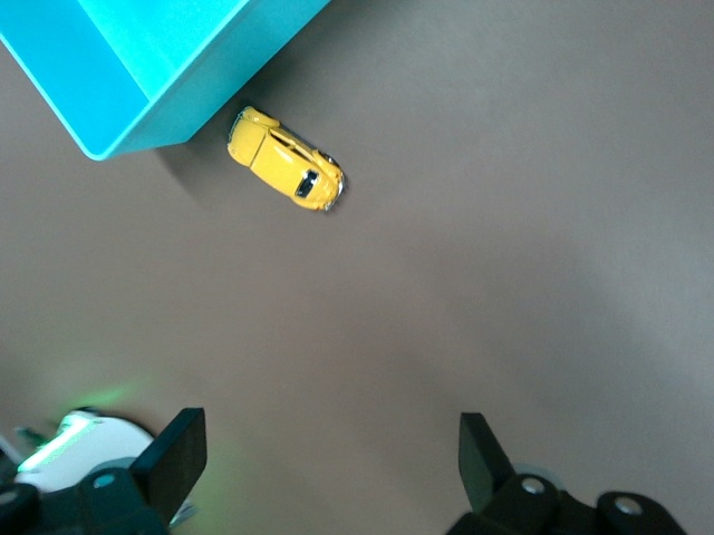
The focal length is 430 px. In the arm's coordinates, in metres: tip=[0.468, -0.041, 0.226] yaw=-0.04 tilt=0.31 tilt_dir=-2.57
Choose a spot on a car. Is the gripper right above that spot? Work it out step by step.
Car: pixel (285, 173)
Spot straight below the gripper: (415, 273)
Offset right in the picture ≈ -0.102 m
Offset up in the picture ≈ 0.091 m
Picture right, in the arm's axes = (cos(yaw), sin(yaw)) = (cos(-0.04), sin(-0.04)) = (0.999, -0.040)
Picture up, in the arm's axes = (-sin(yaw), cos(yaw)) = (0.040, 0.999)
Move = offset right · picture right + offset up · picture up = -0.102 · (0.999, -0.040) + 0.091 · (0.040, 0.999) = (-0.098, 0.095) m
Target = tip + move = (0.468, -0.041) + (-0.098, 0.095) = (0.370, 0.054) m
Distance to move = √((-0.098)² + 0.095²) = 0.136 m
Lined up (within 0.02 m)? 0.136 ≥ 0.02, so no
